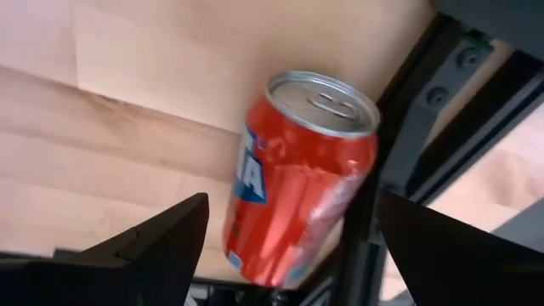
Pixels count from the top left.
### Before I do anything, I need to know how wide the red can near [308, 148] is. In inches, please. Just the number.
2.3

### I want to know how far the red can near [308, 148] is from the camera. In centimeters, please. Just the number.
11.6

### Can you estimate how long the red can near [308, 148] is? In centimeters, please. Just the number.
11.5

